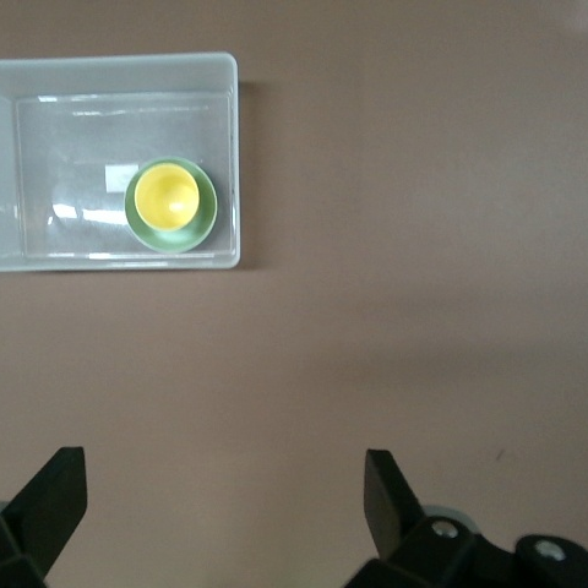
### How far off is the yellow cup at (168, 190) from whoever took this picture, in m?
0.587 meters or so.

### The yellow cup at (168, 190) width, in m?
That'd be about 0.078 meters.

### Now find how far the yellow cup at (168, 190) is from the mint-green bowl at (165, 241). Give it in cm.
Approximately 6.5 centimeters.

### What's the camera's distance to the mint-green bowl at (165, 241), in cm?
Roughly 60.7 centimeters from the viewpoint.

